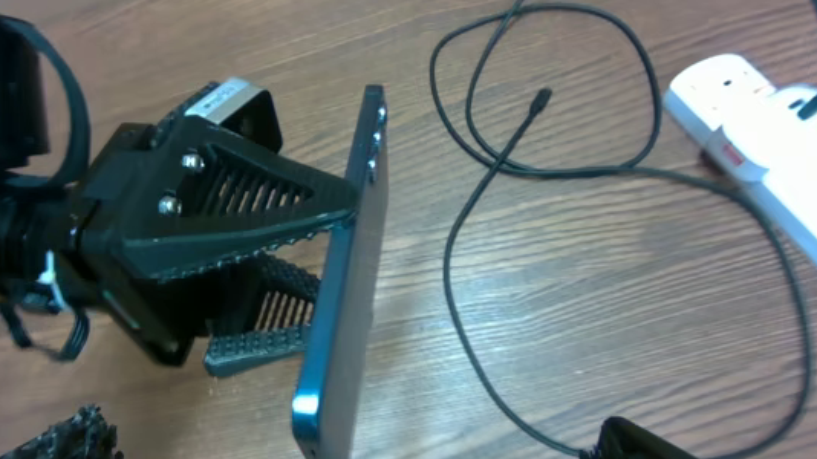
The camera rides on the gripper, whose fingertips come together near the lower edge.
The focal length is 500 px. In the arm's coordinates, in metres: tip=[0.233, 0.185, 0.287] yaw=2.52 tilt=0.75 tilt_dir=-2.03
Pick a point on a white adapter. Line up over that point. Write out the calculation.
White adapter: pixel (774, 150)
Going straight down, the gripper lands at: (421, 422)
Offset right in the picture ≈ 0.254 m
Offset up in the picture ≈ 0.182 m
Picture right, in the arm's axes = (cos(yaw), sin(yaw)) = (cos(2.52), sin(2.52)) = (-0.813, 0.582)
Picture up, in the arm's axes = (-sin(yaw), cos(yaw)) = (-0.582, -0.813)
Move = offset right × picture right + offset up × picture up = 0.254 × (-0.813, 0.582) + 0.182 × (-0.582, -0.813) = (-0.312, 0.000) m
New position = tip + move = (0.233, 0.185) + (-0.312, 0.000) = (-0.079, 0.185) m
Distance to move = √((-0.312)² + 0.000²) = 0.312 m
Lined up before moving (within 0.02 m)? 0.312 ≥ 0.02, so no
